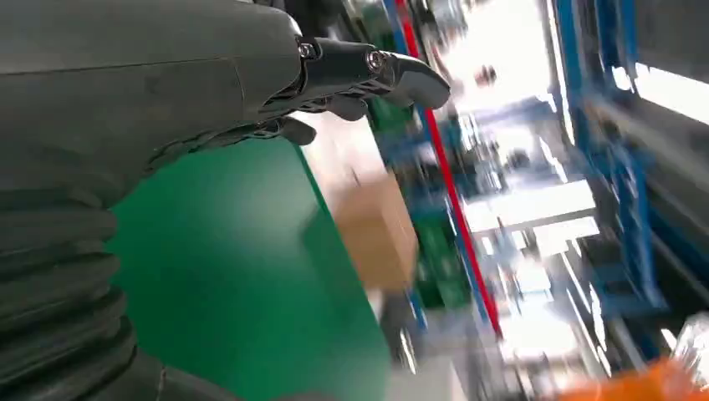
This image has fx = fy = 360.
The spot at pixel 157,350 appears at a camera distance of 0.345 meters.
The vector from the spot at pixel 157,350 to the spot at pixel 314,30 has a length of 0.621 meters.
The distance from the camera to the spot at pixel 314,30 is 0.713 meters.
